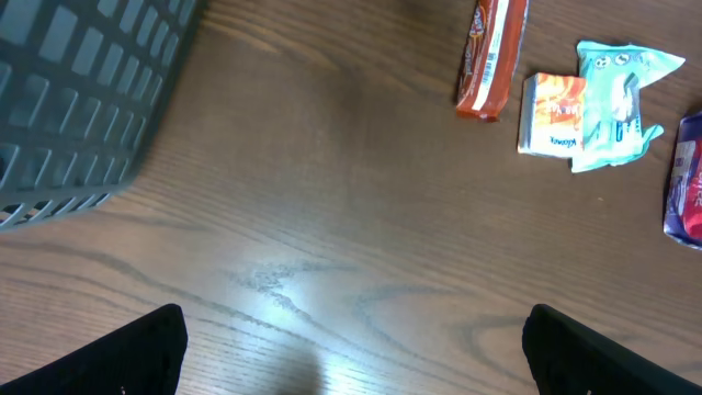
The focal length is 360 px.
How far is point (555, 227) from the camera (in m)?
0.364
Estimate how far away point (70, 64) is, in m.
0.187
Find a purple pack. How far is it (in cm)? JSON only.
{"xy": [683, 210], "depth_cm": 34.7}
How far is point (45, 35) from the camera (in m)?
0.165
